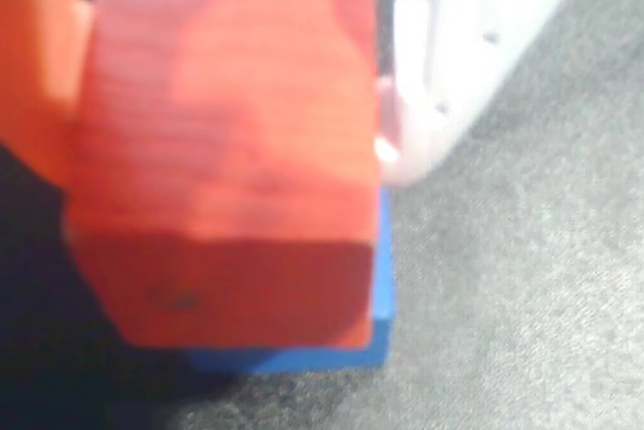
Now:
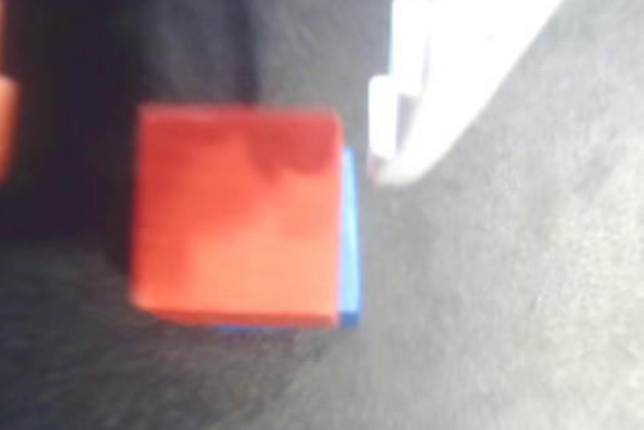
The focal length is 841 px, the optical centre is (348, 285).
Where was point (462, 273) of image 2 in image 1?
[521, 295]
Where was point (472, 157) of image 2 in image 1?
[524, 153]
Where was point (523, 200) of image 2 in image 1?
[593, 205]
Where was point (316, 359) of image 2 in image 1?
[329, 409]
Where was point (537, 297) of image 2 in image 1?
[622, 325]
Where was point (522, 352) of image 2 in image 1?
[608, 396]
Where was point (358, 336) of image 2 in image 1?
[386, 377]
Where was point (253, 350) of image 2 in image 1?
[240, 398]
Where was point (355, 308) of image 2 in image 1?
[393, 309]
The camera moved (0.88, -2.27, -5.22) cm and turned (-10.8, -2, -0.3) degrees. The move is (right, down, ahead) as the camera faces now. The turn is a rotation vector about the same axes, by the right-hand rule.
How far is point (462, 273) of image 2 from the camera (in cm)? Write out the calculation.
In image 1: (521, 295)
Lens distortion: small
Corrected for the turn = (521, 295) rotated by (10.8, 2, 0.3) degrees = (555, 135)
Disparity in y = 135 − 273 = -138 px
Pixels from centre = 135 − 285 = -150 px
Depth = (focal length × move down − pixels from centre × move ahead) ÷ disparity = (841 × (-2.27) − (-150) × (-5.22)) ÷ (-138) = (-1909.07 − 783) ÷ (-138) = -2692.07 ÷ (-138) = 19.5 cm
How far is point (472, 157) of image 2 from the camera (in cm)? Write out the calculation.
In image 1: (524, 153)
Lens distortion: small
Corrected for the turn = (524, 153) rotated by (10.8, 2, 0.3) degrees = (566, -17)
Disparity in y = -17 − 157 = -174 px
Pixels from centre = -17 − 285 = -302 px
Depth = (focal length × move down − pixels from centre × move ahead) ÷ disparity = (841 × (-2.27) − (-302) × (-5.22)) ÷ (-174) = (-1909.07 − 1576.44) ÷ (-174) = -3485.51 ÷ (-174) = 20.0 cm
